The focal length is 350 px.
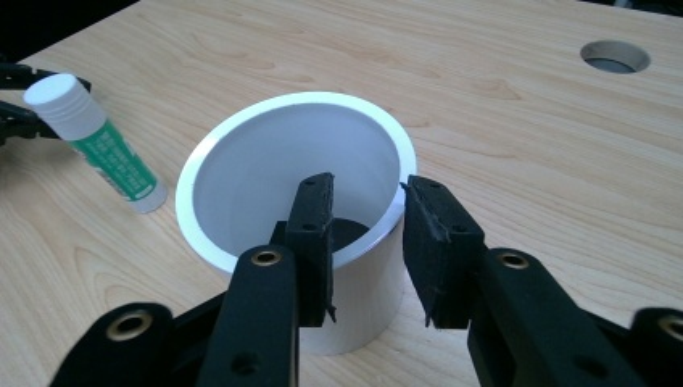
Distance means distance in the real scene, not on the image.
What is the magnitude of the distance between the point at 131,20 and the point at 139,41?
0.067m

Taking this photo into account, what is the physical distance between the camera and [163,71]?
360 mm

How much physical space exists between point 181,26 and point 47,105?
29.7cm

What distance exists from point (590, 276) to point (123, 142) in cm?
27.5

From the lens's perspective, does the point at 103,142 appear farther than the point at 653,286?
Yes

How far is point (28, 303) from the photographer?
0.212m

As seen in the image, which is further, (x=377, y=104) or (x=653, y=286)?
(x=377, y=104)

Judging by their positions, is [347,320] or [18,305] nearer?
[347,320]

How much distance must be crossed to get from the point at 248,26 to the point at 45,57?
0.248 m

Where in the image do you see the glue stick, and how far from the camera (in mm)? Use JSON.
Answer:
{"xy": [97, 145], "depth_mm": 197}

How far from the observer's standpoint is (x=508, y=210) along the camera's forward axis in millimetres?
212

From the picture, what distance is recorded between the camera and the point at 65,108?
0.176m

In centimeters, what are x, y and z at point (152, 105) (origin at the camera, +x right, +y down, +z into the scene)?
(-17.6, -8.2, 32.5)

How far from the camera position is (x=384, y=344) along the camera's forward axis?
17.4 cm

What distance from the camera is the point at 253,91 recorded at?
1.050 ft

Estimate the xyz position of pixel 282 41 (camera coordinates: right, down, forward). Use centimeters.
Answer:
(-6.1, -16.1, 36.9)

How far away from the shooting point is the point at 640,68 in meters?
0.292

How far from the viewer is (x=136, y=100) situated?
13.14 inches
